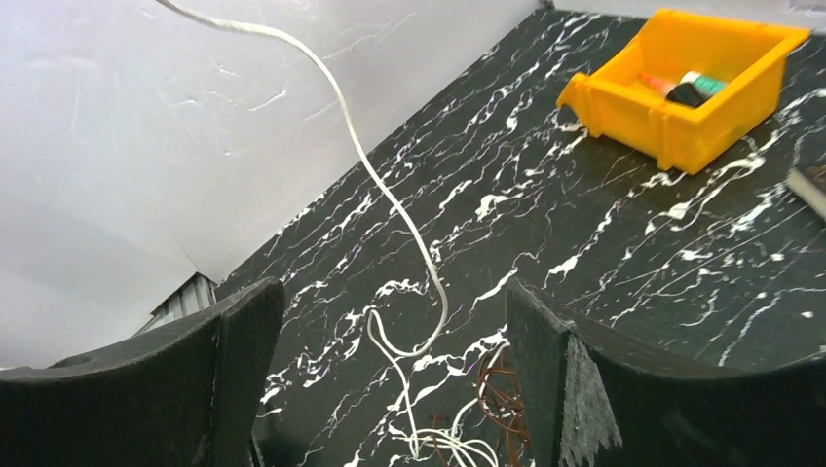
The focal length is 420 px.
Depth-wise, along the approach, the book at (807, 175) lies in front of the fingers by 6.3 inches.
In this image, the book at (807, 175) sits on the gripper's right.
